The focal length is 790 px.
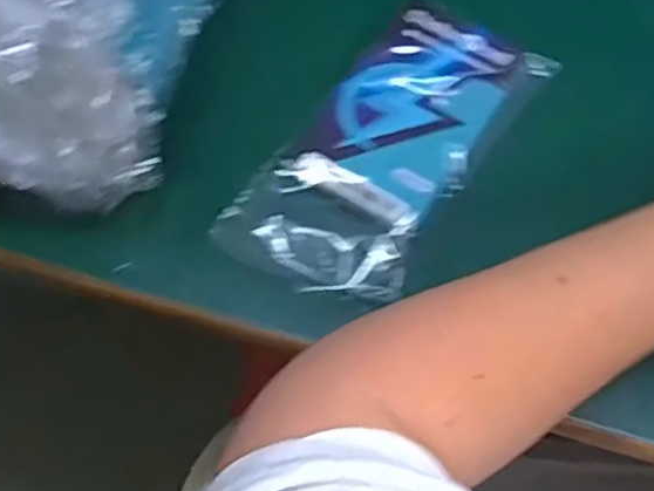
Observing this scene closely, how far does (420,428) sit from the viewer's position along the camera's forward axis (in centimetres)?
27.7

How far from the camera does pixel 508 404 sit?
0.286m

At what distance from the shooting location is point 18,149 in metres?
0.368

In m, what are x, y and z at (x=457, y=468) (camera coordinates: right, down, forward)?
(0.046, 0.079, 0.275)

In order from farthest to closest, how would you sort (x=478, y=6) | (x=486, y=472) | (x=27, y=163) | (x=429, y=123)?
(x=478, y=6), (x=429, y=123), (x=27, y=163), (x=486, y=472)

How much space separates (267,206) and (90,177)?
3.36 inches

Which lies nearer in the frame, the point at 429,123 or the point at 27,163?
the point at 27,163

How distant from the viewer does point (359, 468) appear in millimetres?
238

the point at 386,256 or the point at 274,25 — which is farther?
the point at 274,25

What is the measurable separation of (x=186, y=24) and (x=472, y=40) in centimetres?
15.6

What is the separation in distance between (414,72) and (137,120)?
0.490 feet

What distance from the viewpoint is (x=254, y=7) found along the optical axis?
0.498 meters

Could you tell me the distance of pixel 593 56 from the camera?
0.447m

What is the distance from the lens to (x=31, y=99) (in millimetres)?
356

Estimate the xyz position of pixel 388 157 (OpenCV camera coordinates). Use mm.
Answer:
(32, -46, 412)

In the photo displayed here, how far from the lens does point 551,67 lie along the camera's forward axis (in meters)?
0.442

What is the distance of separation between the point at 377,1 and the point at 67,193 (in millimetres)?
225

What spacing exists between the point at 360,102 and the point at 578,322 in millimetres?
183

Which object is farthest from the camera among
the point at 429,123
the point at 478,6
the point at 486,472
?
the point at 478,6

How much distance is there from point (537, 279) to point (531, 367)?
0.035m

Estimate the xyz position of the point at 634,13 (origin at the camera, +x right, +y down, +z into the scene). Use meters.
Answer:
(0.177, -0.134, 0.449)

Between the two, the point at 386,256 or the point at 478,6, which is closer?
the point at 386,256

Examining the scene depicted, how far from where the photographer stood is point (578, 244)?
311 mm
